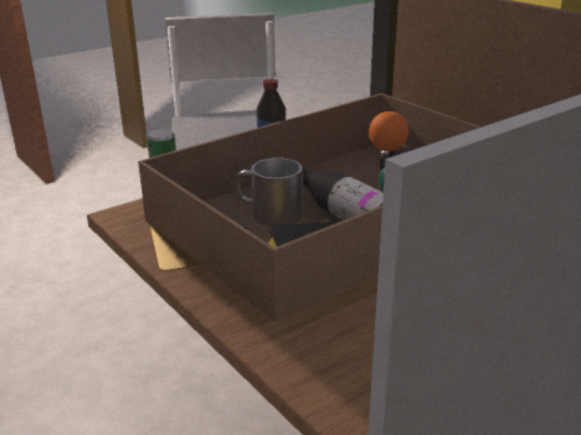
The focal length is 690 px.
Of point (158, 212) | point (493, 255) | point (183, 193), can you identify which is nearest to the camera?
point (493, 255)

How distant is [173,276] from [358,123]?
24.33 inches

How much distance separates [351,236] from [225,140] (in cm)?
39.6

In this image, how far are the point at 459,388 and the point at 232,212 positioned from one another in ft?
2.162

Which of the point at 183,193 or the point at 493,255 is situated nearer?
the point at 493,255

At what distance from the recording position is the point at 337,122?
148.2cm

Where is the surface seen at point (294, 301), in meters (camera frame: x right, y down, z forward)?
(0.006, 0.123, 1.006)

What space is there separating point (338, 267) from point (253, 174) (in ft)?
0.899

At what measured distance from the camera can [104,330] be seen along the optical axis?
90.70 inches

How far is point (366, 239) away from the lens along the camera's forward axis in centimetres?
105.7

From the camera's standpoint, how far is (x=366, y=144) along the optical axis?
5.141 ft

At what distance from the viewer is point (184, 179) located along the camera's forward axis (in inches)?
50.69

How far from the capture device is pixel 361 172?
57.03 inches

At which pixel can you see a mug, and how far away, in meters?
(274,192), 1.211 meters

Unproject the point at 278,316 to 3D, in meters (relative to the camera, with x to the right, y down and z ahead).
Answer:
(-0.017, 0.143, 0.995)

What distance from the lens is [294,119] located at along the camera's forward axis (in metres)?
1.404

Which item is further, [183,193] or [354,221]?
[183,193]

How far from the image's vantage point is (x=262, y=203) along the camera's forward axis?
1230 mm
